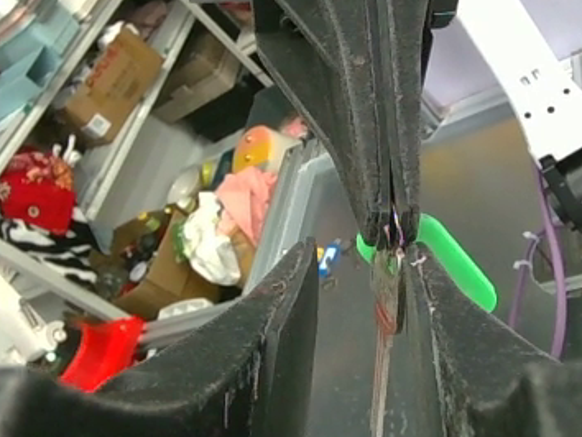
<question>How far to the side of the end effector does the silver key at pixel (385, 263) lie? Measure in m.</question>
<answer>Roughly 0.006 m to the right for the silver key at pixel (385, 263).</answer>
